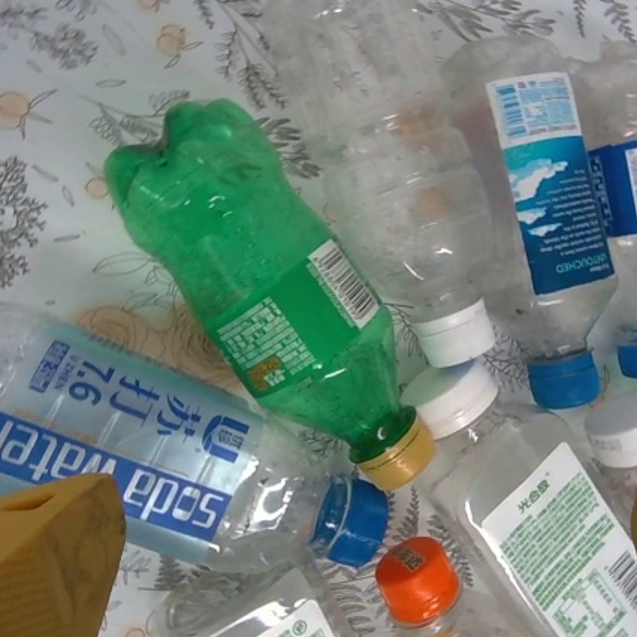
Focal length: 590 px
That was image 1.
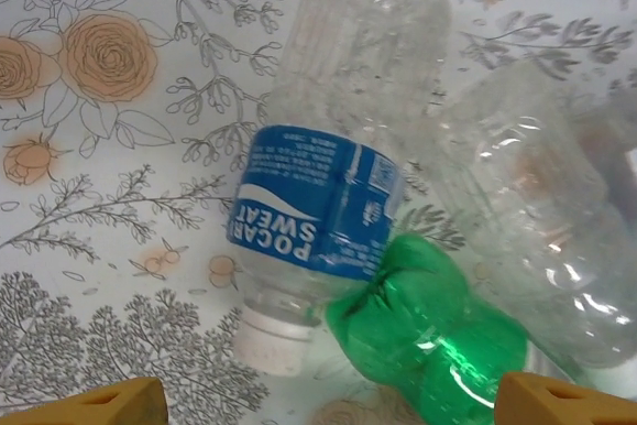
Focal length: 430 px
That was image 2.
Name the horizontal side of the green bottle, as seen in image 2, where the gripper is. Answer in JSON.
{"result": "left"}
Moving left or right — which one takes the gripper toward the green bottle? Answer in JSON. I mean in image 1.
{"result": "left"}
